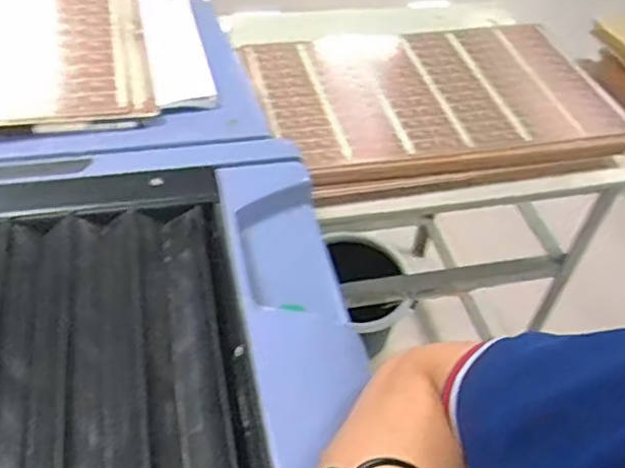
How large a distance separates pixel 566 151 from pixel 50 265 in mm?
706

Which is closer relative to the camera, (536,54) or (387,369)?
(387,369)

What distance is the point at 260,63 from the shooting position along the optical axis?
0.920m

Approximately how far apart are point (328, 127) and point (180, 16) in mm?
249

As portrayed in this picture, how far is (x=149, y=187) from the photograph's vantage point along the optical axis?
49.6 centimetres

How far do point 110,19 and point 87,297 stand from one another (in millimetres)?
332

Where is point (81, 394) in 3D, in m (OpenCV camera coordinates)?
(-0.144, 0.100, 0.392)

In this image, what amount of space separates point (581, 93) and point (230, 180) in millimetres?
644

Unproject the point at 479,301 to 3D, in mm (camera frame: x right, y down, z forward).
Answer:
(364, 147, 1386)

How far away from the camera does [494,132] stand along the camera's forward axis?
858 mm

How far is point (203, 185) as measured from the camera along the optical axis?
0.501 meters

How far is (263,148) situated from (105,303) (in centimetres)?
18.9

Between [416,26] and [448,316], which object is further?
[448,316]

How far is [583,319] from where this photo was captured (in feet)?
5.376

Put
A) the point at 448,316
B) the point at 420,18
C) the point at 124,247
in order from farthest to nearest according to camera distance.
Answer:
1. the point at 448,316
2. the point at 420,18
3. the point at 124,247

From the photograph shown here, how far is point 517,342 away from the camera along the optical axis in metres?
0.318

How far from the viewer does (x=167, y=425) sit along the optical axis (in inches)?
14.92

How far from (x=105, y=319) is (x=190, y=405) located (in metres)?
0.086

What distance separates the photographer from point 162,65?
1.981 feet

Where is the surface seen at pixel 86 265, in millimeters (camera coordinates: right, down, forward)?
(-161, 22, 448)

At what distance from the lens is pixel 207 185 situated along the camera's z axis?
0.501m

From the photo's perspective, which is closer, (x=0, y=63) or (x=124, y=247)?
(x=124, y=247)

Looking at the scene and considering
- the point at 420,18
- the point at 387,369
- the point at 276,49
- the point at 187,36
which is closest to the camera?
the point at 387,369
